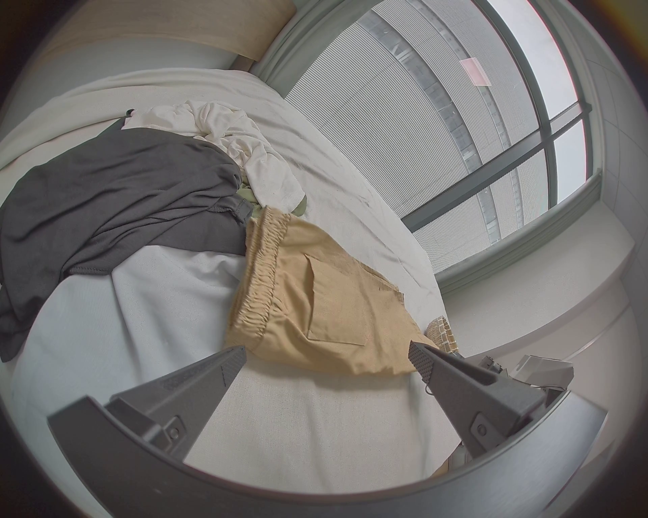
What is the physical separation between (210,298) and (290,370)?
127mm

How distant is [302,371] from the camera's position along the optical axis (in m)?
0.199

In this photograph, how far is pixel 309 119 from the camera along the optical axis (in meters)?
0.946

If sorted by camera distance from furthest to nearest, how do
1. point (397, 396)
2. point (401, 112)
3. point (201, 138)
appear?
point (401, 112), point (397, 396), point (201, 138)

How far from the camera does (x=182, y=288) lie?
0.130 metres

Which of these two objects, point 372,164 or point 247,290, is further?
point 372,164

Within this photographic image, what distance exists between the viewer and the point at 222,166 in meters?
0.189

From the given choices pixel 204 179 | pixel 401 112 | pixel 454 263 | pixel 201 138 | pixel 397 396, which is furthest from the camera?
pixel 454 263

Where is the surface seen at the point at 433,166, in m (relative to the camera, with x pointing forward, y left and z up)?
(1.089, -0.830, 0.696)

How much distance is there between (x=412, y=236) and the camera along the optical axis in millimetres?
1324

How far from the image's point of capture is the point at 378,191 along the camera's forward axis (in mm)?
1277

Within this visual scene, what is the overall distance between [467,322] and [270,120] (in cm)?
232.5

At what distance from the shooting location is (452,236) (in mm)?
1369

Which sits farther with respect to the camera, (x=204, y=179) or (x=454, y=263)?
(x=454, y=263)

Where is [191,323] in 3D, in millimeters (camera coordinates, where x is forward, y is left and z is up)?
(128, 118, -58)

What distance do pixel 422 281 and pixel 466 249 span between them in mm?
1103

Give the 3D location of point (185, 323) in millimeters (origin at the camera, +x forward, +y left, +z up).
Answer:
(124, 122, -57)

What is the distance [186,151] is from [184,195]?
0.069 m

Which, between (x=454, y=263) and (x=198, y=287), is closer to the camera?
(x=198, y=287)

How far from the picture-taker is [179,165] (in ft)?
0.482

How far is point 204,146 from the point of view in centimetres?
18.1

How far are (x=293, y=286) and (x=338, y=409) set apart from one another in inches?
7.78

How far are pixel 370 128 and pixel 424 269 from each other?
99.3 cm
